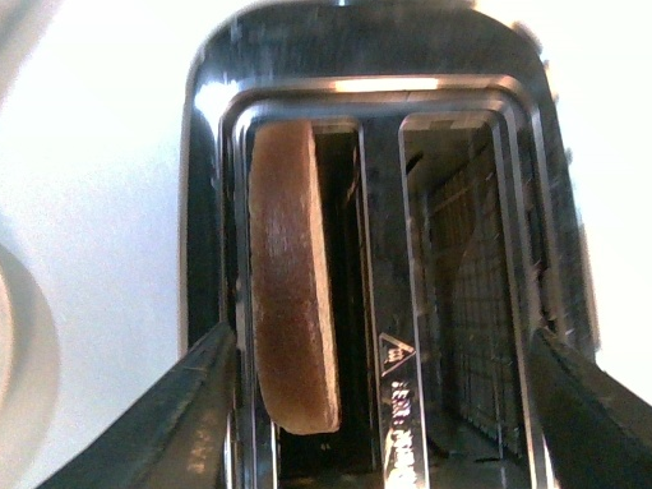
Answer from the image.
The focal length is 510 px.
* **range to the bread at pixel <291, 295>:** 14.7 cm.
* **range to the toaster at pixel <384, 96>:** 19.5 cm.
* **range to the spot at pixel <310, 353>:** 14.6 cm.
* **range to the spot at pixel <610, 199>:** 39.6 cm.
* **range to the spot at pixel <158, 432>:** 7.1 cm.
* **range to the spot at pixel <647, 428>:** 7.1 cm.
